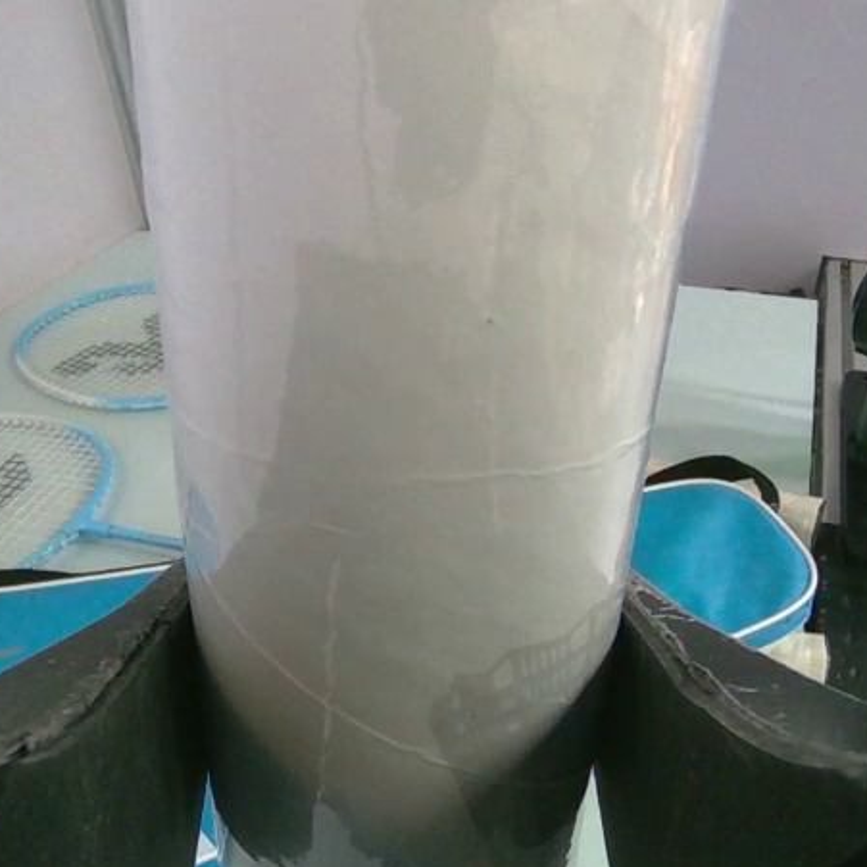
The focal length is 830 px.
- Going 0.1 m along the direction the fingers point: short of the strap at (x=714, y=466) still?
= yes
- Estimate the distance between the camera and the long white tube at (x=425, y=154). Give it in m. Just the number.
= 0.066
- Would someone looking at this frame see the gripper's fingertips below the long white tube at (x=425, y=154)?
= yes
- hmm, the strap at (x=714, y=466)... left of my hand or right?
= right
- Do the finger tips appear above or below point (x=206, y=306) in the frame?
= below
